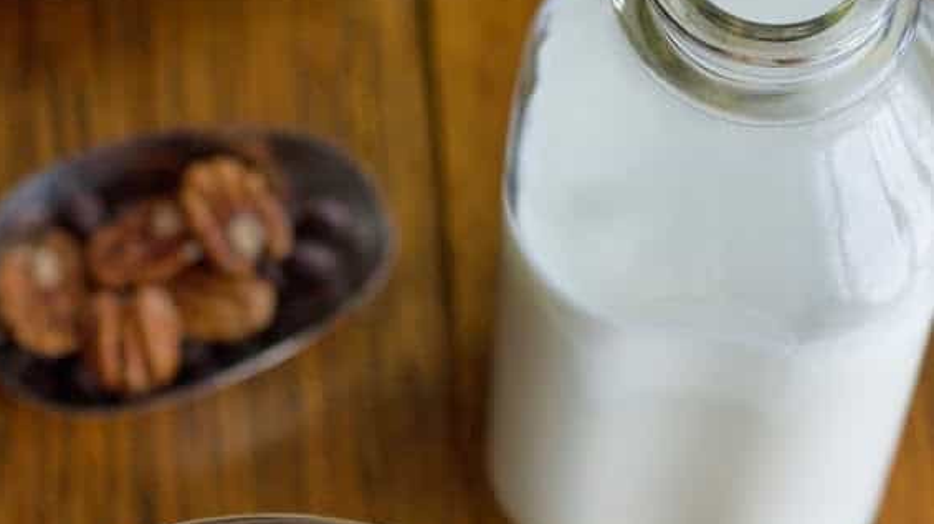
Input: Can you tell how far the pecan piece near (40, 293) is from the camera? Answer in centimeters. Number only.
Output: 60.8
